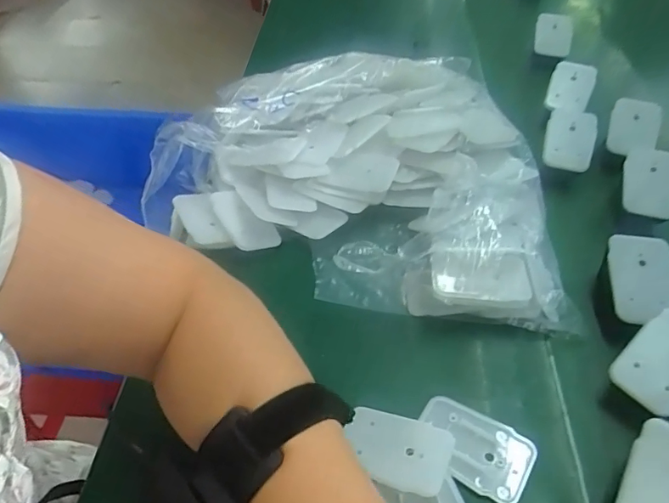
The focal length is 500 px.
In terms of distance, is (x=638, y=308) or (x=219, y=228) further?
(x=219, y=228)

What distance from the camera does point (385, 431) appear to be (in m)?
0.312

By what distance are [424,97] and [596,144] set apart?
0.164m

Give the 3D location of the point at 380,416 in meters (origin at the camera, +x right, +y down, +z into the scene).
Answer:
(0.029, 0.105, 0.322)

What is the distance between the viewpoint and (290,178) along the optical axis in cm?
44.2

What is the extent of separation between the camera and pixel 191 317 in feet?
0.812

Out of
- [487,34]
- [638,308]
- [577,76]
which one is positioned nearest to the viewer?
[638,308]

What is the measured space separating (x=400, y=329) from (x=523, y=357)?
3.45 inches

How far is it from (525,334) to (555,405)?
0.054 m

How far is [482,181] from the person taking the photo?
1.360 ft

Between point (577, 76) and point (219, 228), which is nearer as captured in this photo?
point (219, 228)

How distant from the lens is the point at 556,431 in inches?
12.17

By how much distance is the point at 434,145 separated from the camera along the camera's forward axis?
0.442 meters

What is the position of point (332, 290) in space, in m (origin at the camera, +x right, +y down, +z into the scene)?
(-0.002, 0.030, 0.397)

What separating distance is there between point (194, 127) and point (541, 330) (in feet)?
1.007

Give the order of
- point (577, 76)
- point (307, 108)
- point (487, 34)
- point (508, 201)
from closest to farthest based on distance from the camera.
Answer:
1. point (508, 201)
2. point (307, 108)
3. point (577, 76)
4. point (487, 34)

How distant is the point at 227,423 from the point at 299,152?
0.882ft

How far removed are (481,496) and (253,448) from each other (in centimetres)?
14.5

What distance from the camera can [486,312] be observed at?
360 millimetres

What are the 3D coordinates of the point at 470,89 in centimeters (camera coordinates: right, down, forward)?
(13.2, -15.6, 48.7)

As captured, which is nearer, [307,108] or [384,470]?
[384,470]

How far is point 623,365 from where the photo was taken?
0.319m

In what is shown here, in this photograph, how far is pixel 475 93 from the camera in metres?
0.479
